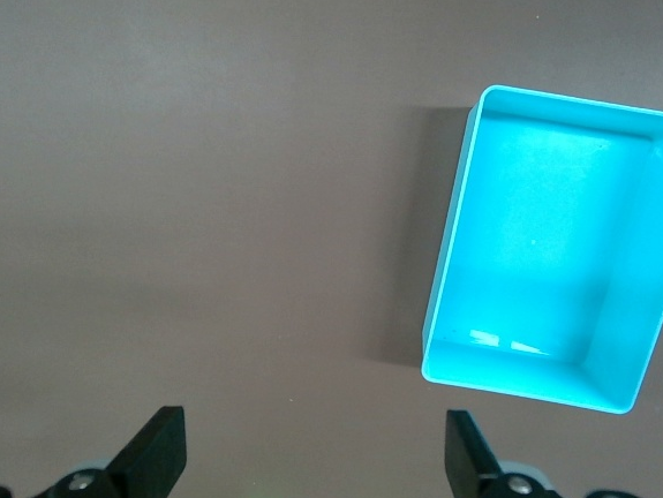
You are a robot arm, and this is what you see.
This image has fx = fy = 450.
nearer item, the bin near (623, 383) vs the spot at (212, 330): the bin near (623, 383)
camera range to the spot at (547, 176): 53.5 cm
the spot at (396, 63) distance to camera: 52.7 cm
distance from camera to the spot at (537, 427): 60.4 cm
the spot at (604, 289) camera depth: 55.5 cm
